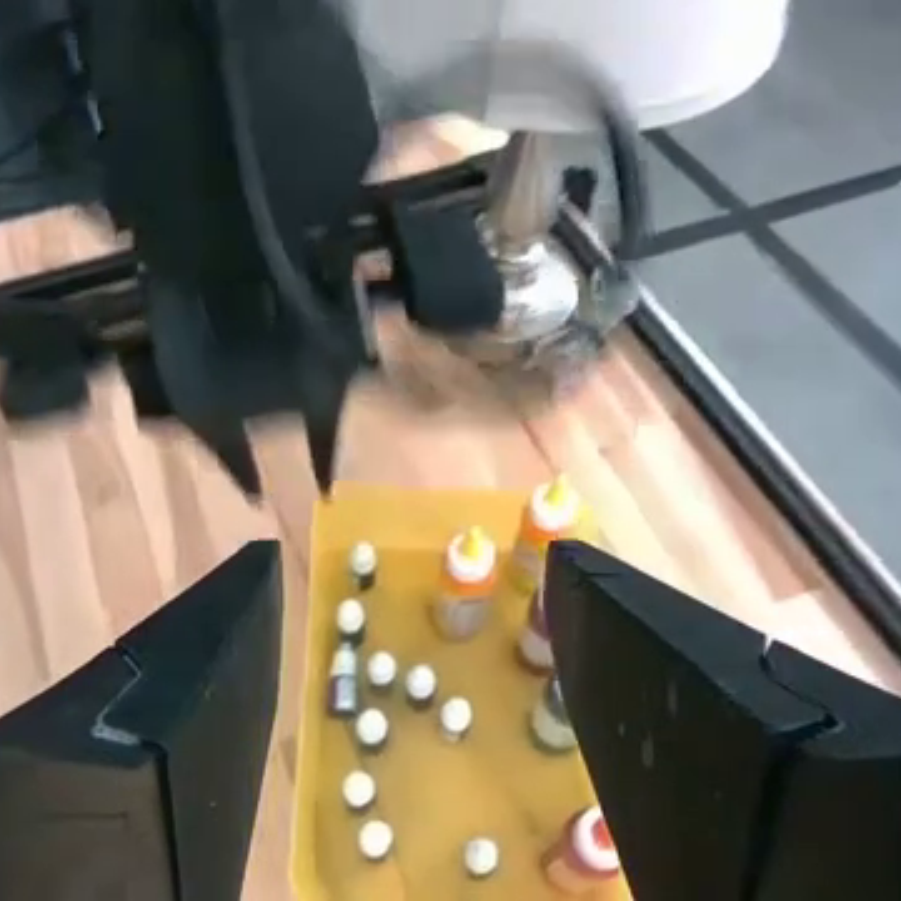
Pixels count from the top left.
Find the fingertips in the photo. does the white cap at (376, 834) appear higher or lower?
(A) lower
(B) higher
(A) lower

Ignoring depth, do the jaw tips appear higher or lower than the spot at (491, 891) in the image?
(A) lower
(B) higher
(B) higher

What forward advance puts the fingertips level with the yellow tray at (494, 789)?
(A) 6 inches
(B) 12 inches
(B) 12 inches

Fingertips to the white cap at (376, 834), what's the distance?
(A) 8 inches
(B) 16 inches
(B) 16 inches

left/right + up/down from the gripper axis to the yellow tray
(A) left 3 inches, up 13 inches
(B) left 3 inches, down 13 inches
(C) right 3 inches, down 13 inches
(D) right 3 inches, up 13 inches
(C) right 3 inches, down 13 inches

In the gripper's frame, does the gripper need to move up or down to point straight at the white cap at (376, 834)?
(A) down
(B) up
(A) down

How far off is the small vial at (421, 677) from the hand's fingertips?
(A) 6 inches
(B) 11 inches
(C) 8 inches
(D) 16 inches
(D) 16 inches

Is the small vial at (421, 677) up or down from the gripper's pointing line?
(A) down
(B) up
(A) down

